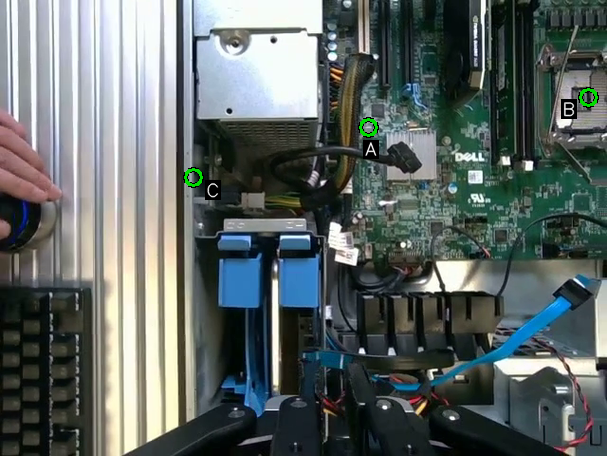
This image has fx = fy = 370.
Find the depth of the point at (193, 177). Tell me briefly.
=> Looks like 0.192 m.
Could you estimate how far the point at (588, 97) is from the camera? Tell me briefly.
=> Around 0.336 m.
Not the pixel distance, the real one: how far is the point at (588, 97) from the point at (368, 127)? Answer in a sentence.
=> That's roughly 0.203 m.
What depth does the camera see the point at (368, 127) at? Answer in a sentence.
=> It's 0.339 m away.
